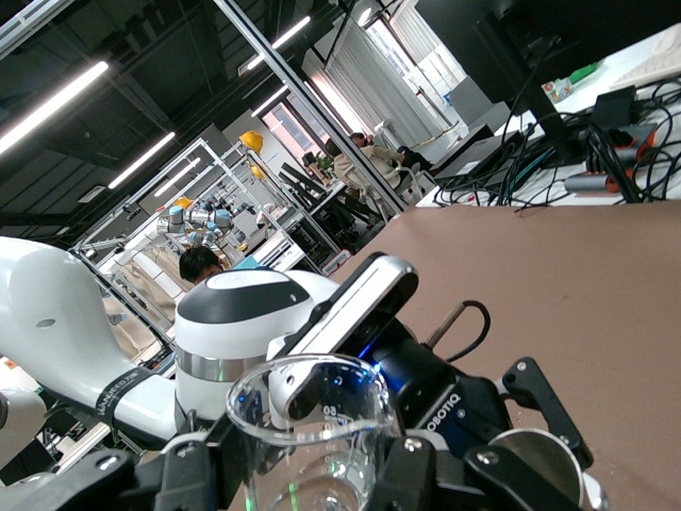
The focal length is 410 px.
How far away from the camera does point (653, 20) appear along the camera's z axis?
614mm

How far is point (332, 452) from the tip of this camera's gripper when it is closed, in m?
0.049

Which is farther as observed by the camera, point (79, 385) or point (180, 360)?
point (79, 385)

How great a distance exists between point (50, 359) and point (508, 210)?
2.567 ft

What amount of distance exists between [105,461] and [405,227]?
1.179m

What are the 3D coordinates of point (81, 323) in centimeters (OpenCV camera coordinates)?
(-25.2, 6.3, 39.4)

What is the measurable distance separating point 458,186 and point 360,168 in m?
0.380

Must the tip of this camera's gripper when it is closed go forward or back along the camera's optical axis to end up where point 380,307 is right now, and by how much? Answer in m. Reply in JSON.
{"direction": "forward", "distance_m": 0.085}

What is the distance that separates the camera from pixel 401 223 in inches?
51.66

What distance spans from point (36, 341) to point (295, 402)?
34.5cm

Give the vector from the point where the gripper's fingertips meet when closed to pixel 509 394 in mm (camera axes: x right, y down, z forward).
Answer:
(112, 24, 87)

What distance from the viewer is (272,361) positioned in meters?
0.149

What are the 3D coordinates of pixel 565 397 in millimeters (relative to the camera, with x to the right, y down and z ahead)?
(215, 136, 395)

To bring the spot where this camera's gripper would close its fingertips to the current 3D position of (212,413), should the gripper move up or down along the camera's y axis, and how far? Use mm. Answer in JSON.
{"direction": "down", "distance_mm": 63}

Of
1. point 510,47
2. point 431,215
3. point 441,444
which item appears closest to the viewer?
point 441,444

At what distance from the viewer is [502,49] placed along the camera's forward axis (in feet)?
2.533

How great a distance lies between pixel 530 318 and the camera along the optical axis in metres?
0.520

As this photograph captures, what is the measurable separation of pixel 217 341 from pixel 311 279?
3.66 inches

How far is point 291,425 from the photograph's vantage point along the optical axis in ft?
0.481

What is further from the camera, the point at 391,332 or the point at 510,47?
the point at 510,47

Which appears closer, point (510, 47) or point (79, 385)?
point (79, 385)

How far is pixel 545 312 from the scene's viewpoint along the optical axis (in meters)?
0.512

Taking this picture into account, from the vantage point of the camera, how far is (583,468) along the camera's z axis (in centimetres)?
20.9

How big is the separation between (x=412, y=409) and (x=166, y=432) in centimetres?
22.2

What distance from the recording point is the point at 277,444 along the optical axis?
0.378 ft

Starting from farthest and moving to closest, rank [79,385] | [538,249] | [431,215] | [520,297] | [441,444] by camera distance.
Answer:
[431,215], [538,249], [520,297], [79,385], [441,444]

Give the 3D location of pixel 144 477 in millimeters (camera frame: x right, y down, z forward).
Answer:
(-52, 58, 107)
